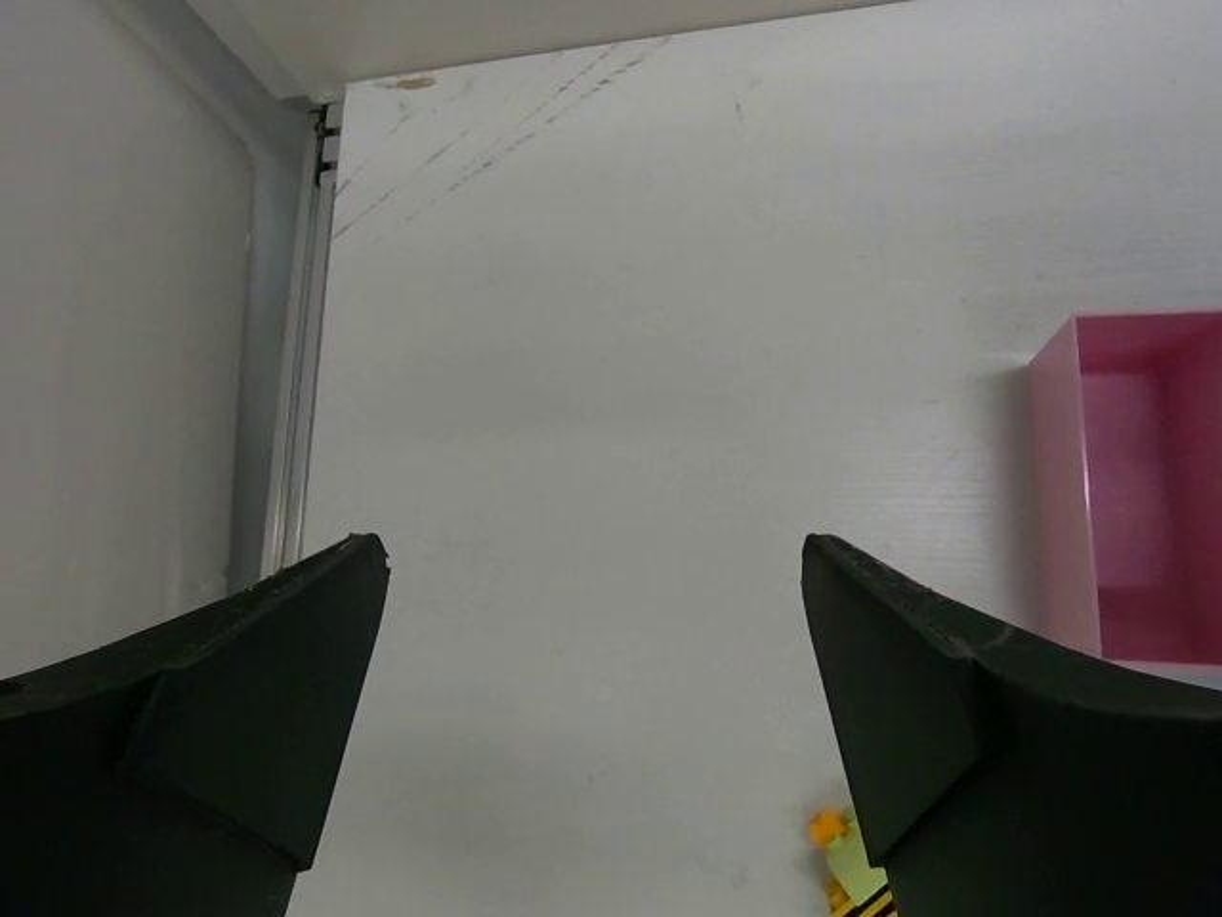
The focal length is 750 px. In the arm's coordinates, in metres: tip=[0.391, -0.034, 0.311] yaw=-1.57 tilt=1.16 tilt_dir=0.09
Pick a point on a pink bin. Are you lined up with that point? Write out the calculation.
Pink bin: pixel (1127, 386)
Where the gripper would land, going straight down: (707, 625)
Error right in the image ≈ 0.235 m
Error up in the image ≈ 0.124 m
Image right, in the arm's axes = (cos(yaw), sin(yaw)) = (cos(-1.57), sin(-1.57)) = (0.001, -1.000)
Image up, in the arm's axes = (-sin(yaw), cos(yaw)) = (1.000, 0.001)
Move = error right × image right + error up × image up = 0.235 × (0.001, -1.000) + 0.124 × (1.000, 0.001) = (0.124, -0.235) m
Target = tip + move = (0.391, -0.034) + (0.124, -0.235) = (0.515, -0.269) m
Distance to move = √(0.124² + (-0.235)²) = 0.266 m
Lined up (within 0.02 m)? 0.266 ≥ 0.02, so no
